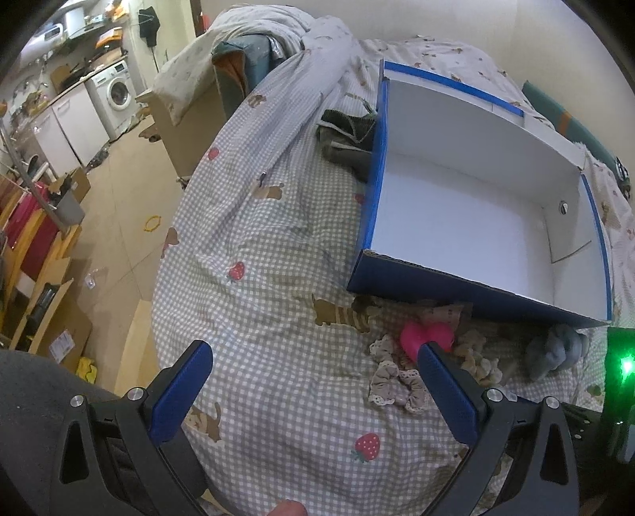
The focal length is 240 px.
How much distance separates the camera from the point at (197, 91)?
approximately 485 millimetres
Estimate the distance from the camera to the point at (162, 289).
approximately 269 millimetres
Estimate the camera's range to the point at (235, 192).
approximately 316 millimetres
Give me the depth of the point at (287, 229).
approximately 292 millimetres
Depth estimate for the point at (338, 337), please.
approximately 216 millimetres
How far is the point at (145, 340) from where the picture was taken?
approximately 570 millimetres
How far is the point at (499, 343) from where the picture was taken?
approximately 220 millimetres
